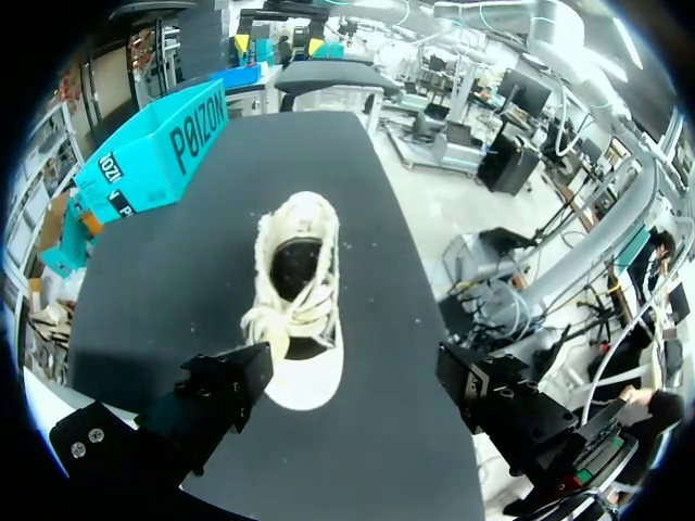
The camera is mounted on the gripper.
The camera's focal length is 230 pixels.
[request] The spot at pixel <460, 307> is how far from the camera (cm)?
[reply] Roughly 101.3 centimeters from the viewpoint.
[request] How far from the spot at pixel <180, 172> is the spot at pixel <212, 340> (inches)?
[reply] Roughly 13.4 inches in a straight line.
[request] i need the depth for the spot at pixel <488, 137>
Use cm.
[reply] 213.9 centimeters.
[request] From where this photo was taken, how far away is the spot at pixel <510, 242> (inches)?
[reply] Approximately 36.5 inches.
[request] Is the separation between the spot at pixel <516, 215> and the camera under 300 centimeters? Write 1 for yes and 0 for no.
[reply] 1
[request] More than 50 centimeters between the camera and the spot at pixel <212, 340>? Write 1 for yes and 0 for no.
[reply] 0
